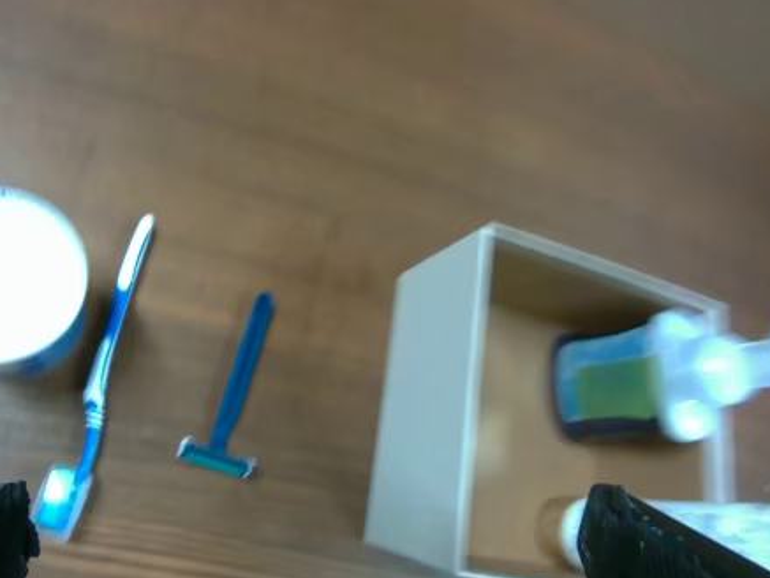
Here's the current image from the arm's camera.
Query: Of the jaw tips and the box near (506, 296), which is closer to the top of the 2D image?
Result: the box near (506, 296)
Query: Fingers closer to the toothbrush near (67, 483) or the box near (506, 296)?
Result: the toothbrush
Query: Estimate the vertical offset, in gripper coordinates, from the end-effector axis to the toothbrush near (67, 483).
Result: 14.7 cm down
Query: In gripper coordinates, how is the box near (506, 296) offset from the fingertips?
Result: 14.3 cm right, 10.3 cm down, 31.0 cm forward
